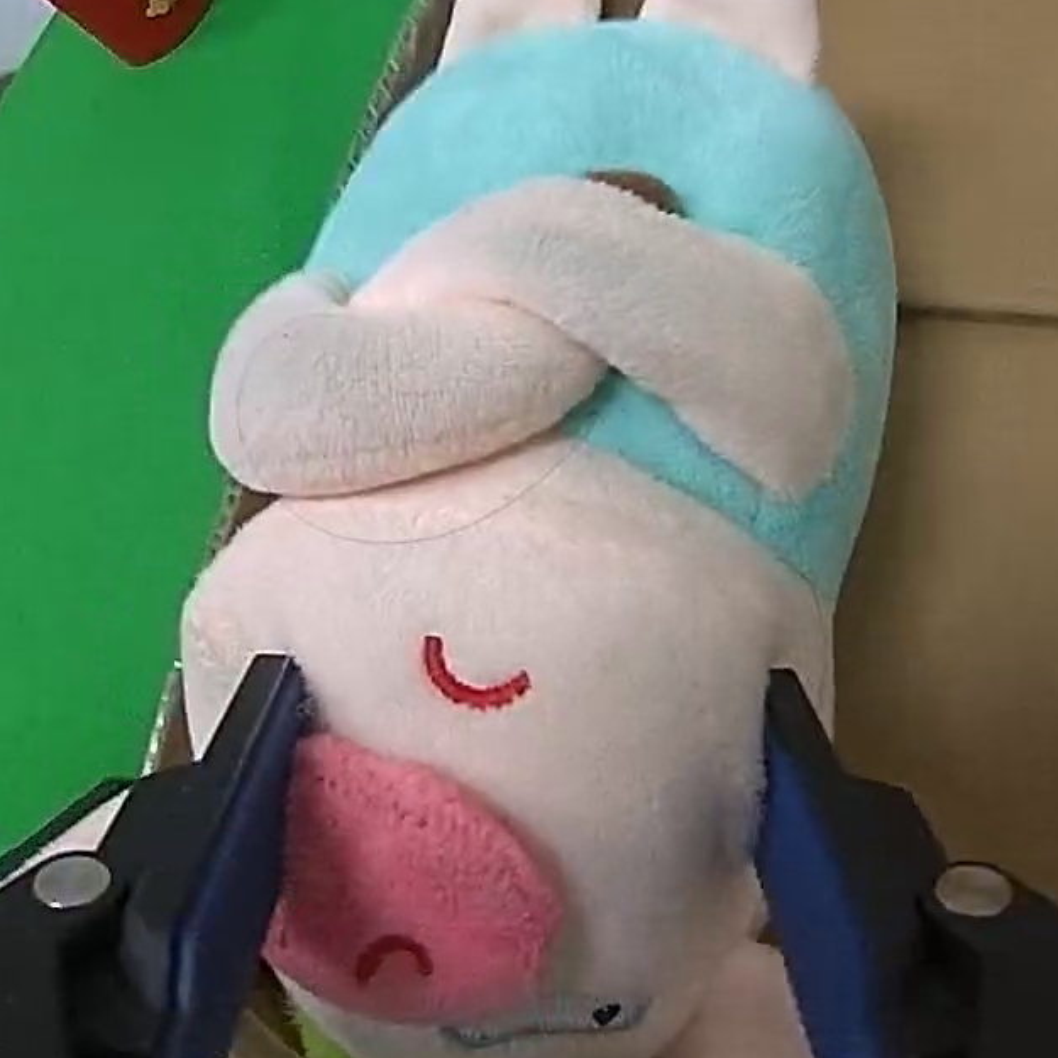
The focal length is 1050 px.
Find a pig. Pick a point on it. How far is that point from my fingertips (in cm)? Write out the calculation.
Where the fingertips would meet: pixel (528, 693), depth: about 12.9 cm
Pig: pixel (613, 317), depth: about 12.2 cm
Forward = object depth - fingertip depth = 12.2 - 12.9 = -0.7 cm
Right of the fingertips: about 1.0 cm
Down from the fingertips: about -4.7 cm
Total distance = sqrt(forward^2 + right^2 + down^2) = sqrt((-0.7)^2 + 1.0^2 + (-4.7)^2) = 4.9 cm
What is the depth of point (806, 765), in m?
0.099
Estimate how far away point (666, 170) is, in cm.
14.7
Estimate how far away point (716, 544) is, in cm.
11.8
